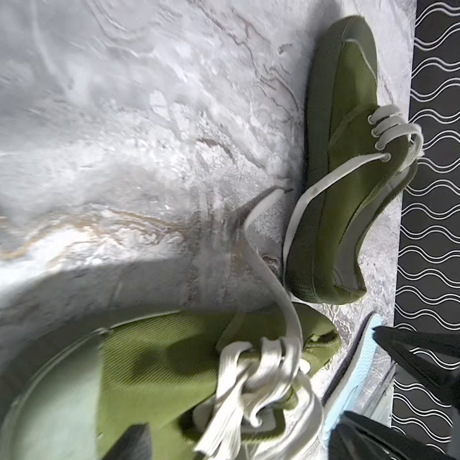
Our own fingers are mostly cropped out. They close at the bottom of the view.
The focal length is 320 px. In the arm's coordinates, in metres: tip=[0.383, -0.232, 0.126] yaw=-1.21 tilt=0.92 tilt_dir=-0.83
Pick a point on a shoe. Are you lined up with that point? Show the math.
Shoe: pixel (150, 370)
Where the gripper would land if lowered straight down: (102, 360)
Error right in the image: about 0.019 m
Error up in the image: about -0.010 m
Image right, in the arm's axes = (cos(yaw), sin(yaw)) = (cos(-1.21), sin(-1.21)) = (0.353, -0.936)
Image up, in the arm's axes = (-sin(yaw), cos(yaw)) = (0.936, 0.353)
Move = error right * image right + error up * image up = 0.019 * (0.353, -0.936) + (-0.010) * (0.936, 0.353) = (-0.003, -0.021) m
Goal = tip + move = (0.383, -0.232) + (-0.003, -0.021) = (0.380, -0.253) m
Length of the move = sqrt((-0.003)^2 + (-0.021)^2) = 0.021 m
Lined up (within 0.02 m)? 0.021 >= 0.02, so no
